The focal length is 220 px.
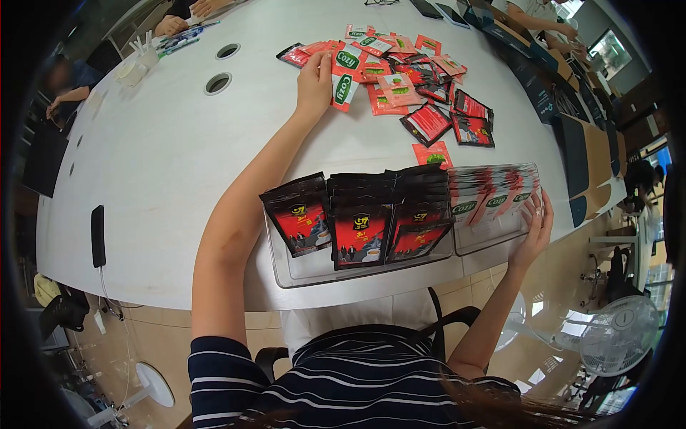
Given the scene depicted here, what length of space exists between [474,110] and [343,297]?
42.0cm

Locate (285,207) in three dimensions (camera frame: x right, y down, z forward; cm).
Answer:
(-6.4, -0.6, 22.2)

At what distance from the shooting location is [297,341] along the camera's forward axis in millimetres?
430

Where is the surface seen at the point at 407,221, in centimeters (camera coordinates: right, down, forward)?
(6.6, 0.9, 23.4)

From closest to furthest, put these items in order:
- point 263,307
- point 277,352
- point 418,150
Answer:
point 263,307 → point 418,150 → point 277,352

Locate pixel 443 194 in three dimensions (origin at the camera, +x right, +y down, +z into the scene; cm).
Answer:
(10.7, -2.1, 22.9)

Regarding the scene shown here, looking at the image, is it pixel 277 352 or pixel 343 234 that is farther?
pixel 277 352

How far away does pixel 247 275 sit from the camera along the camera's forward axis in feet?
0.906

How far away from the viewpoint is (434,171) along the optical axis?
8.76 inches

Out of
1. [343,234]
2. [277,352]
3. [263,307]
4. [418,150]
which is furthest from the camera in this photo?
[277,352]

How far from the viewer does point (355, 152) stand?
12.56 inches

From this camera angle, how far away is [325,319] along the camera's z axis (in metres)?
0.447

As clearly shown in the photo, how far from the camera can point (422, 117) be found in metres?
0.335

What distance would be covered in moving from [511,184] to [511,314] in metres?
1.277

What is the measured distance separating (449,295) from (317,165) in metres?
1.028

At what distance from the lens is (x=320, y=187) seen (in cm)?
21.3

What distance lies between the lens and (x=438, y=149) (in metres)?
0.327

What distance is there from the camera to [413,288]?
29.5 cm

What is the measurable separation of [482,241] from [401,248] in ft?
0.559

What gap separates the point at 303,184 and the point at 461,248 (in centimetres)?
25.3

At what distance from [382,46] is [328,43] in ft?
0.376

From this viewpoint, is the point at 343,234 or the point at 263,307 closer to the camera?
the point at 343,234
